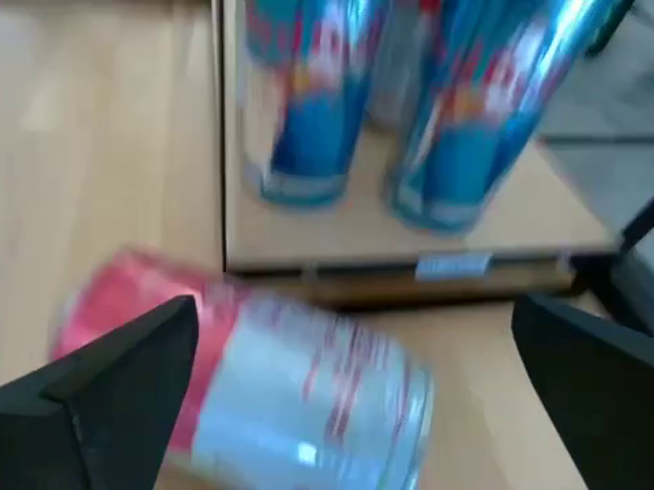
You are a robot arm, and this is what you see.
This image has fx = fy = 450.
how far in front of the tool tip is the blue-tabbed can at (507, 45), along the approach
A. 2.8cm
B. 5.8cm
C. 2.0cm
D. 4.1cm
B.
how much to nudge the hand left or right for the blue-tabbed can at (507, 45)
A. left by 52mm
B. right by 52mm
B.
